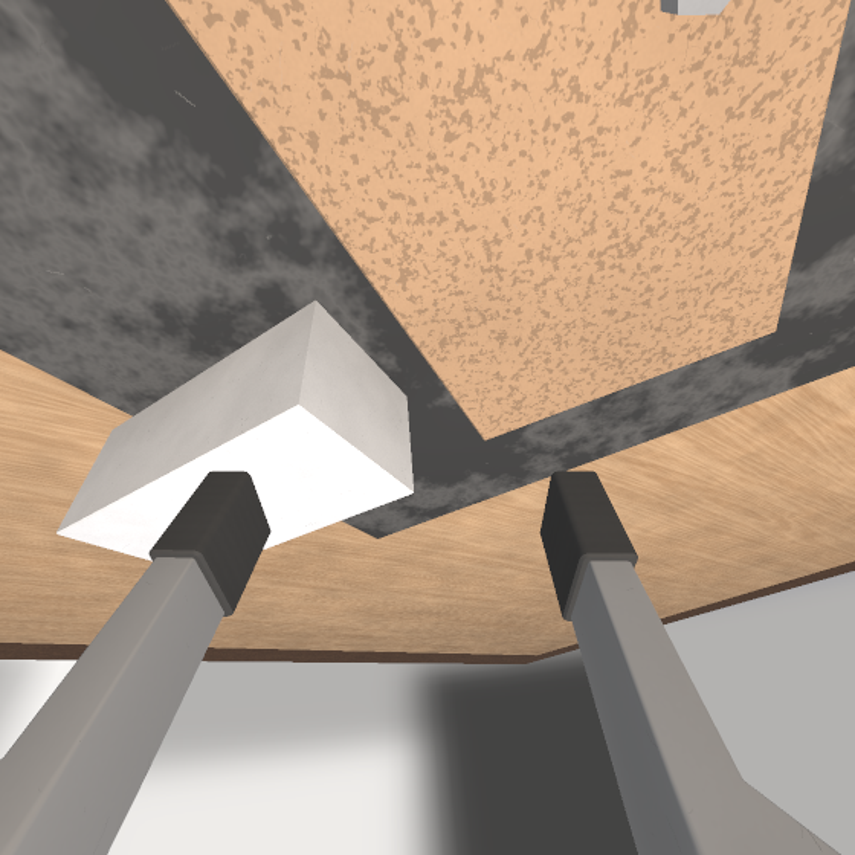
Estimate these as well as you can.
Looking down the gripper's axis, the fingertips are behind the box at (x=263, y=425) by 38 millimeters.
Looking down the gripper's axis, the fingertips are behind the box at (x=545, y=173) by 42 millimeters.
Looking down the gripper's axis, the fingertips are behind the surface at (x=287, y=243) by 87 millimeters.
